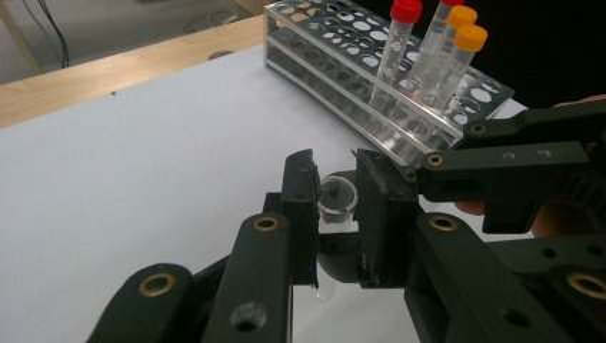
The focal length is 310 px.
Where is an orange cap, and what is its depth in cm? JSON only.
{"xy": [472, 35], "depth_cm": 22.5}
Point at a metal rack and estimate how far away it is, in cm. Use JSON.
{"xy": [325, 33], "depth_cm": 31.0}
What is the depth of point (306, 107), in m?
0.346
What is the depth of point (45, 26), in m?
1.387
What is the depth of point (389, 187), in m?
0.083
